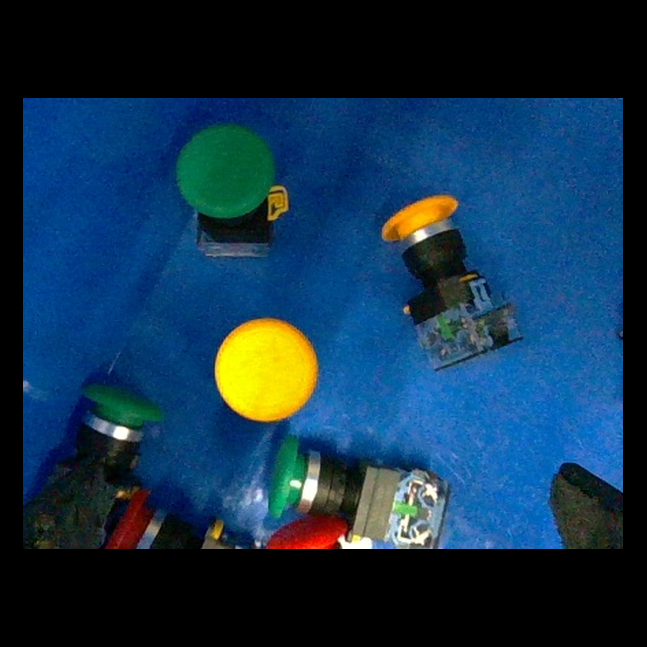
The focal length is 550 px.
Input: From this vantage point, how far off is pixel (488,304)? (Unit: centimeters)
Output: 25.0 cm
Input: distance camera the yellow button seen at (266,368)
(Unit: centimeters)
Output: 19.8 cm
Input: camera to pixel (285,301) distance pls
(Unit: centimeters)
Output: 27.7 cm
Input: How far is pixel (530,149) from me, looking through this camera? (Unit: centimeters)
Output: 31.3 cm
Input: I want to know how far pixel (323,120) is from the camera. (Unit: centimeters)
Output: 30.1 cm
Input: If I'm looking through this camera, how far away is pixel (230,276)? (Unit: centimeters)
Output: 27.7 cm
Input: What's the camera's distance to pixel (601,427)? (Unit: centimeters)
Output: 28.2 cm
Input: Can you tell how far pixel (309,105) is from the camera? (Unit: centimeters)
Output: 30.2 cm
